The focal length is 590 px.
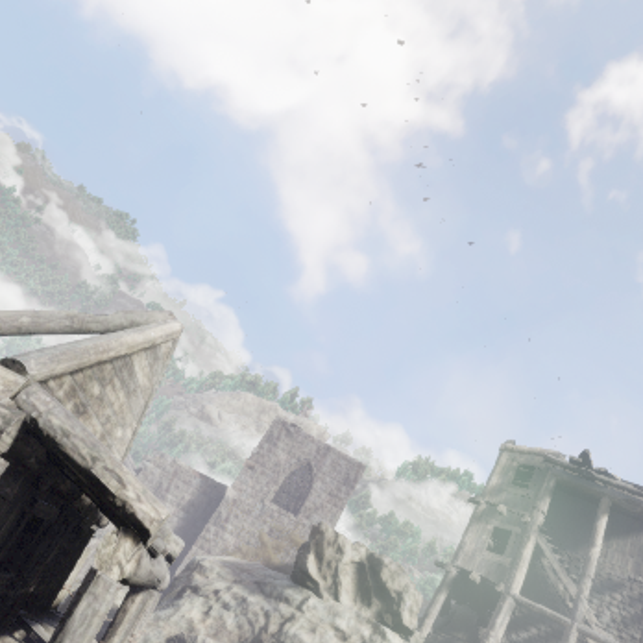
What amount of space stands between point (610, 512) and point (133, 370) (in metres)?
20.2

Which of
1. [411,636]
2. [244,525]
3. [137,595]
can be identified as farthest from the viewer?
[244,525]

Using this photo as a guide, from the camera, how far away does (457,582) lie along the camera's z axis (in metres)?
22.3

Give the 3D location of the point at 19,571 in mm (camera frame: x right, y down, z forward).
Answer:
(-5059, 4370, 11450)

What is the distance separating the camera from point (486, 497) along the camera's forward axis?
75.7 ft

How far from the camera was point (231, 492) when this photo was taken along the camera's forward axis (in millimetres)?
33256

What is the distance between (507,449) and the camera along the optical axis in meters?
24.1

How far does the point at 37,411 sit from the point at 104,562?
6.73 feet

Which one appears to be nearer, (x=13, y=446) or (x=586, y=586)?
(x=13, y=446)

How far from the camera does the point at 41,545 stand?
11.6 m

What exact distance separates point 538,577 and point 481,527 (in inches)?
125

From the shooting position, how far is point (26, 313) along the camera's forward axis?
11862 mm

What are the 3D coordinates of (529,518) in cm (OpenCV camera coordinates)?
(813, 766, 2187)

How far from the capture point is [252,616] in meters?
18.2

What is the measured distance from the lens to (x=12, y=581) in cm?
1107

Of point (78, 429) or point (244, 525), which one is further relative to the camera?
point (244, 525)

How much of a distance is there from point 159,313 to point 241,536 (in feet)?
72.9

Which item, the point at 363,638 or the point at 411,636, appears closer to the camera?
the point at 363,638

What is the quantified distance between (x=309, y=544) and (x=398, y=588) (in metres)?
3.25

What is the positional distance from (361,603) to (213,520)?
52.3 ft

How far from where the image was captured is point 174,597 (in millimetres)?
19832

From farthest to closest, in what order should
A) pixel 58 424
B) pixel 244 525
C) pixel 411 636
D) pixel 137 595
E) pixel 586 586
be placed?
pixel 244 525, pixel 586 586, pixel 411 636, pixel 137 595, pixel 58 424

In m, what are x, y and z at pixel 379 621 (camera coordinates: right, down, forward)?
(1.91, 9.05, 17.86)
